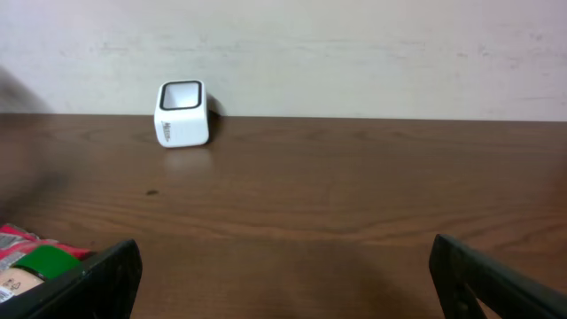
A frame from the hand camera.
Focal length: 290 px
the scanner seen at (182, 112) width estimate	8.7 cm
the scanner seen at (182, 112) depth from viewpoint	48.5 cm
